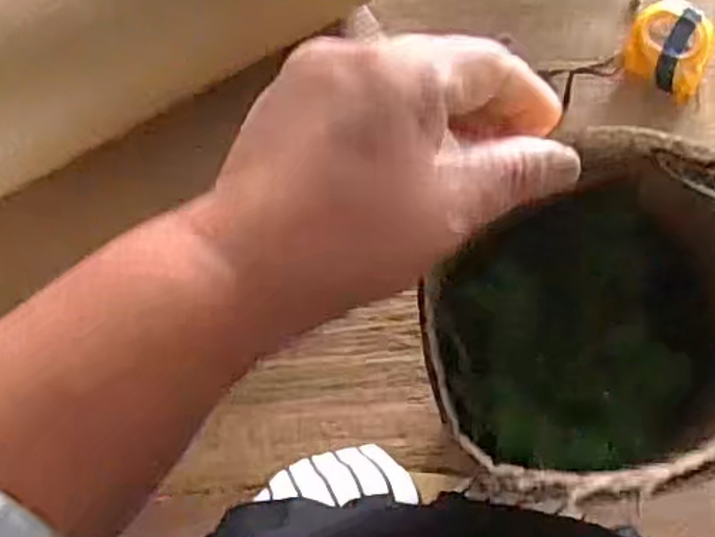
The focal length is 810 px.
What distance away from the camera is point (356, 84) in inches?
9.37

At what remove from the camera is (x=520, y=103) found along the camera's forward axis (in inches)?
11.05

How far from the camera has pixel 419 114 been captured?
24.1 cm

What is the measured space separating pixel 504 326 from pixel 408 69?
5.78 inches

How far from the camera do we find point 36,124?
76.9 centimetres

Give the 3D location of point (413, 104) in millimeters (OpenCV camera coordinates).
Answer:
(18, -47, 239)

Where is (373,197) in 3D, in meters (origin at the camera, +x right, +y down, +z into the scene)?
(0.006, -0.020, 0.235)

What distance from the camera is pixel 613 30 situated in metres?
0.750

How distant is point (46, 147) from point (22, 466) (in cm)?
60.1

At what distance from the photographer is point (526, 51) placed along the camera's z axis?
744 mm

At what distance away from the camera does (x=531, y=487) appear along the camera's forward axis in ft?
0.864

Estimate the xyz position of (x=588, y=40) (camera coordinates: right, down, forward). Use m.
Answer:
(0.219, -0.213, 0.749)

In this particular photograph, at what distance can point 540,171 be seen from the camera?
0.872ft

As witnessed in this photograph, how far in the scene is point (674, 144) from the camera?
0.271 m
